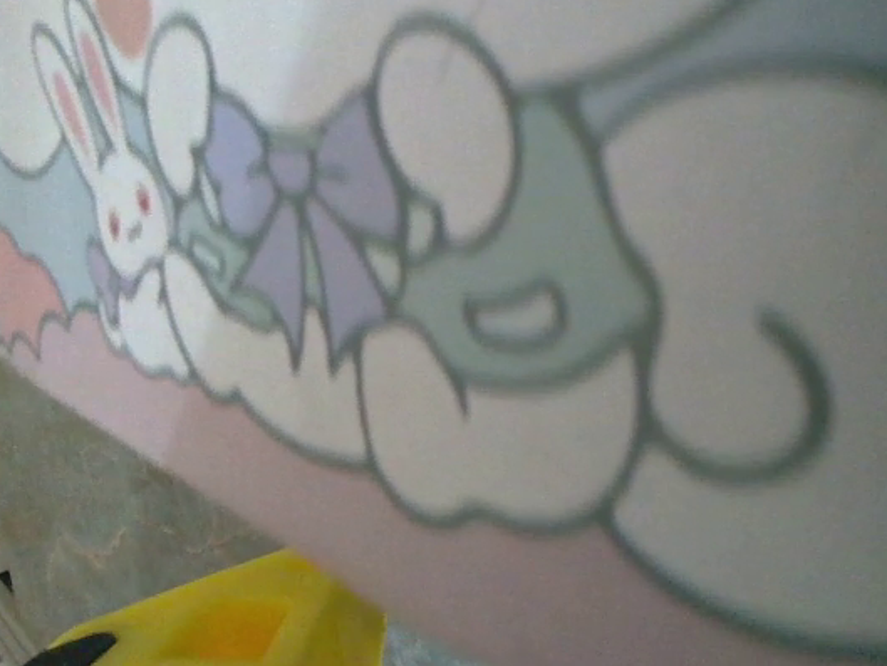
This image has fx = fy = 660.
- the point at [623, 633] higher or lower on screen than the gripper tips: lower
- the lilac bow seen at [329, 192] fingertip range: 7.1 cm
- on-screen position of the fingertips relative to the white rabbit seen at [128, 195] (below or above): below
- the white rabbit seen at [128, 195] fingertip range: 6.8 cm
